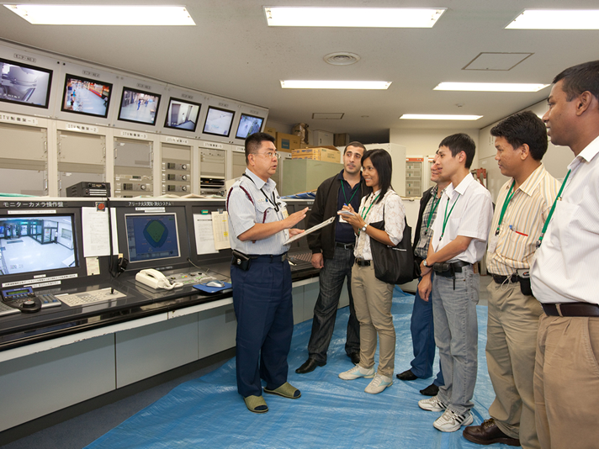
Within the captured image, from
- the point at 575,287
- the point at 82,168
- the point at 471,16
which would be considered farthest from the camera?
the point at 82,168

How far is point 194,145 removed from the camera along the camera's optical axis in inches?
215

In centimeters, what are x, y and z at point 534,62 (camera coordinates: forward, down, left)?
(399, -182, -264)

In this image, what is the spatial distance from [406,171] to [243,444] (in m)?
6.14

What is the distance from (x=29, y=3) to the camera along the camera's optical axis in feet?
9.73

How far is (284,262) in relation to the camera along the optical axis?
2171 millimetres

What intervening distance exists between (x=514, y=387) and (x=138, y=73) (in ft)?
16.3

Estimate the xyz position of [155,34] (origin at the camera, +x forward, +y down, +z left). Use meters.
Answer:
(3.47, -1.81, 1.37)

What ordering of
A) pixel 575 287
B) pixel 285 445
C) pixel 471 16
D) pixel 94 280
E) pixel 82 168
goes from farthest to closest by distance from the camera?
1. pixel 82 168
2. pixel 471 16
3. pixel 94 280
4. pixel 285 445
5. pixel 575 287

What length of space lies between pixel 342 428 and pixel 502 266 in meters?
1.17

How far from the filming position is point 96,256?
6.97 feet

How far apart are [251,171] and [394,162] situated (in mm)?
3626

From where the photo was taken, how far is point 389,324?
2240mm

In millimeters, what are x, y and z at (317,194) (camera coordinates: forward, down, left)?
(2751, -228, -140)

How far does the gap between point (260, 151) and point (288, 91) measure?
135 inches

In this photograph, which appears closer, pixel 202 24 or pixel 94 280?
pixel 94 280

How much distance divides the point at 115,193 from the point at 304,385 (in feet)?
11.9

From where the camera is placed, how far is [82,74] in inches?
166

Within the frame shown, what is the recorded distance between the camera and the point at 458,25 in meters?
3.14

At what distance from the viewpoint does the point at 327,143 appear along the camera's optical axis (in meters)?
8.05

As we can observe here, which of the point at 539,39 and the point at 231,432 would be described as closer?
the point at 231,432

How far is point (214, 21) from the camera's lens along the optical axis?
3204 mm

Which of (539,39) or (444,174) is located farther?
(539,39)
